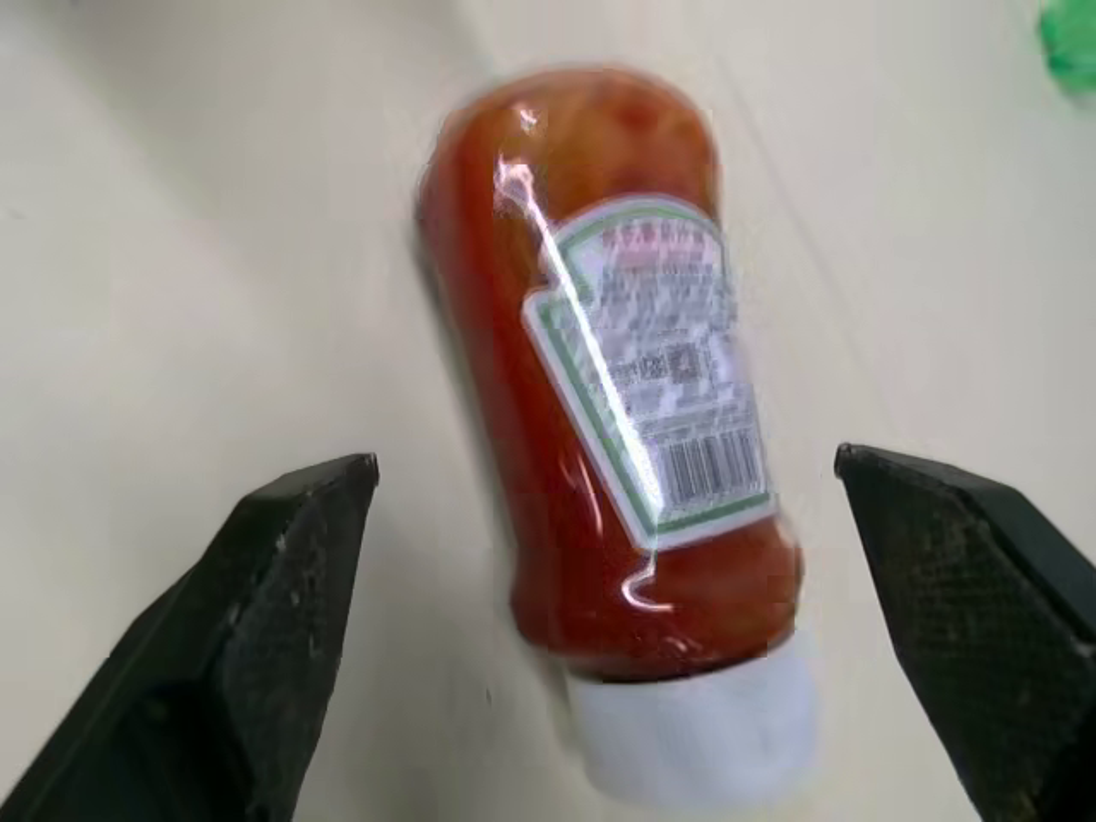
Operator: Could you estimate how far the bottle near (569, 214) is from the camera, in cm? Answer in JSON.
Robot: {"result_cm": 12.7}
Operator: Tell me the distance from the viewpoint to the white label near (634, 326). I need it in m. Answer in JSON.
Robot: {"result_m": 0.125}
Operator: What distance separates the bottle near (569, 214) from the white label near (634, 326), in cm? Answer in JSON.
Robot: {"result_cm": 2.4}
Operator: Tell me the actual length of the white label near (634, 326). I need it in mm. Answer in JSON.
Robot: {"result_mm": 65}
